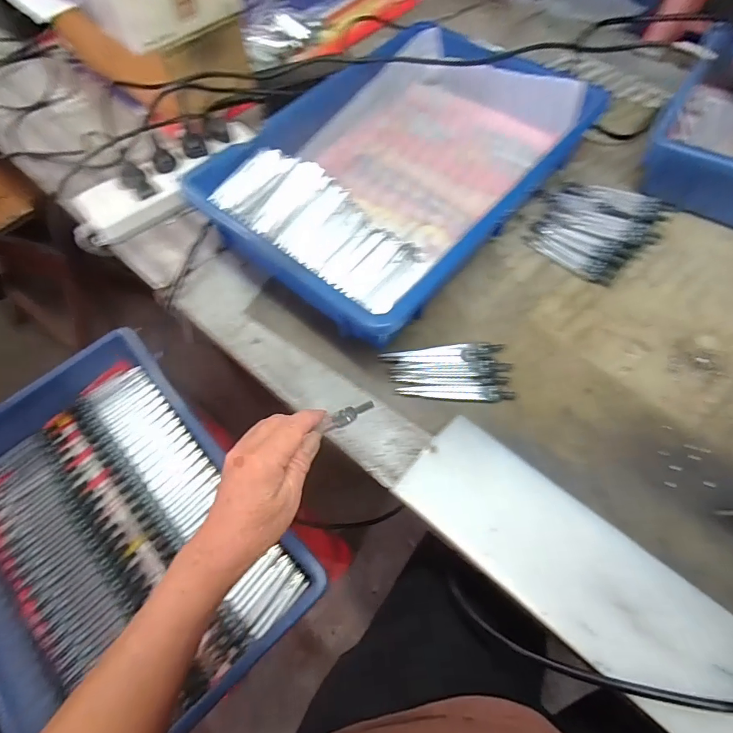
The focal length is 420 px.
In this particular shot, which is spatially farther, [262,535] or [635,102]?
[635,102]

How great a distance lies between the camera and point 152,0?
46.9 centimetres

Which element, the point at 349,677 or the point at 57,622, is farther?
the point at 57,622

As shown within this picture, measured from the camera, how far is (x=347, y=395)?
409mm

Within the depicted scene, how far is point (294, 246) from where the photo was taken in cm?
43.1

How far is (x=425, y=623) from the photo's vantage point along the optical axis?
1.279 ft

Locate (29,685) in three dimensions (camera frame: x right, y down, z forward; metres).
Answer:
(-0.330, 0.312, 0.416)

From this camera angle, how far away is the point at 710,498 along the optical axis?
1.157 ft

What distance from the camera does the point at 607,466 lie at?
1.207 ft

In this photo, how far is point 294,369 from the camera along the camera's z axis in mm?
423

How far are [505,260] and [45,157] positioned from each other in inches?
24.74

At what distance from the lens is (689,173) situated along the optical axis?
0.458 m

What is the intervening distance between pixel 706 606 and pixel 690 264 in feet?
1.132

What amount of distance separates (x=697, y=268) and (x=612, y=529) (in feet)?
1.044

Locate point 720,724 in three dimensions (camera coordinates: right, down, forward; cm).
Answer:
(23.1, 23.4, 27.7)

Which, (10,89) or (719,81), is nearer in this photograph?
(719,81)

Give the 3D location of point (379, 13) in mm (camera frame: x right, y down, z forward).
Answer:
(22, -580, 697)

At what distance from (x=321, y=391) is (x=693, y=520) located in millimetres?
334

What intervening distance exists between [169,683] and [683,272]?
589 millimetres

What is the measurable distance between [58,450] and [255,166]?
44.2 centimetres

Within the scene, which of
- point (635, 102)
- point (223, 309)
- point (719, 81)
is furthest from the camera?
point (635, 102)

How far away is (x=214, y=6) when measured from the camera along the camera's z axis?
51.7 cm

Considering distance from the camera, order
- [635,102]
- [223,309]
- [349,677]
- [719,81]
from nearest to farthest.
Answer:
[349,677], [223,309], [719,81], [635,102]
